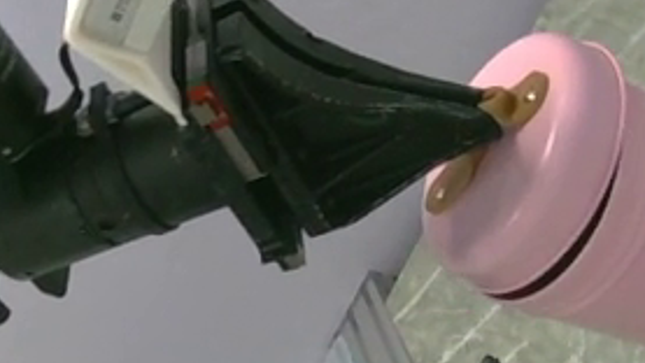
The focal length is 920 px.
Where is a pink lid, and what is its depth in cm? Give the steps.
Location: (534, 191)
Edge pixels: (484, 289), (575, 40)
Span in pixels = √((575 - 484)² + (289 - 40)²) = 265 px
Real span ≈ 10.2 cm
Depth = focal length × real span / span in pixels = 920 × 10.2 / 265 = 35.4 cm
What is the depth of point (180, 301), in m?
0.85
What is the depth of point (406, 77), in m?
0.35
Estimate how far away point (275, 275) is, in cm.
84.9
